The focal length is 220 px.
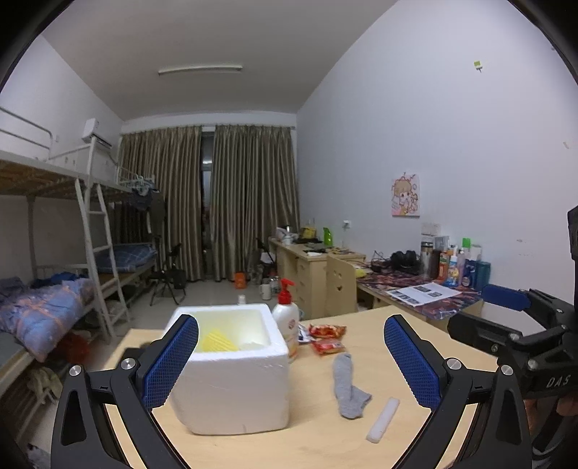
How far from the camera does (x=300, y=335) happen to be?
21.74 inches

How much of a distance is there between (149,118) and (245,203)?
2.547 metres

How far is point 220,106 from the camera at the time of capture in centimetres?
315.4

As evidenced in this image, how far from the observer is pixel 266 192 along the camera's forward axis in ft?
11.978

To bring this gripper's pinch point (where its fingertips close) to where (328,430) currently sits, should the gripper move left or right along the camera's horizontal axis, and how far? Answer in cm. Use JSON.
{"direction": "right", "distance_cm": 5.9}

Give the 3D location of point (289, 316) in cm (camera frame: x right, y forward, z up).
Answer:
(-0.2, 44.0, -13.3)

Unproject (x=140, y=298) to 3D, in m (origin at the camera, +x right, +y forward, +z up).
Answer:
(-2.090, 2.547, -0.654)

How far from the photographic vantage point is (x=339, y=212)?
95.49 inches

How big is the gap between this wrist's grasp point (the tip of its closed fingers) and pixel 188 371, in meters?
0.185

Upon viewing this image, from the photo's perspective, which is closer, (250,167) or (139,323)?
(139,323)

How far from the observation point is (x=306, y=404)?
32.6 centimetres

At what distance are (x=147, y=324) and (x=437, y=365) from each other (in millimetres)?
2513

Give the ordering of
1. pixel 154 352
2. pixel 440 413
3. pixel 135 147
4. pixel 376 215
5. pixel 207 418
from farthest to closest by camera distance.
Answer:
pixel 135 147 > pixel 376 215 > pixel 207 418 > pixel 154 352 > pixel 440 413

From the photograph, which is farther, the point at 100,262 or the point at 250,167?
the point at 250,167

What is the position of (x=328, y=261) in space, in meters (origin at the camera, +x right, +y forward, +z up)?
(0.233, 1.372, -0.065)

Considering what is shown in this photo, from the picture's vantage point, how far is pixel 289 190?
12.307 ft

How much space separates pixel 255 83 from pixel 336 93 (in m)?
1.282

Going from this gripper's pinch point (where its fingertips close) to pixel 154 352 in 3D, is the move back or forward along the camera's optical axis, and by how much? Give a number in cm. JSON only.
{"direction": "back", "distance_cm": 5.9}

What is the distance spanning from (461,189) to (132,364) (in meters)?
1.409

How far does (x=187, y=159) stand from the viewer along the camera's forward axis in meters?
3.223

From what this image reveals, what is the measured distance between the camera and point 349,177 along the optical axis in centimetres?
214.7

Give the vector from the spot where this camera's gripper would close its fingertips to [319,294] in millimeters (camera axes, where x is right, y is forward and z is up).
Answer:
(251, 1753, -335)

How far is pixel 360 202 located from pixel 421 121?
39.32 inches

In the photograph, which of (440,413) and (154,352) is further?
(154,352)

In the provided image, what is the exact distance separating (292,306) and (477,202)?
1.136 metres

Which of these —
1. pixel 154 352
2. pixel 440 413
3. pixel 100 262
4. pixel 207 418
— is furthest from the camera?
pixel 100 262

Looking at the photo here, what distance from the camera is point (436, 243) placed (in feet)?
3.645
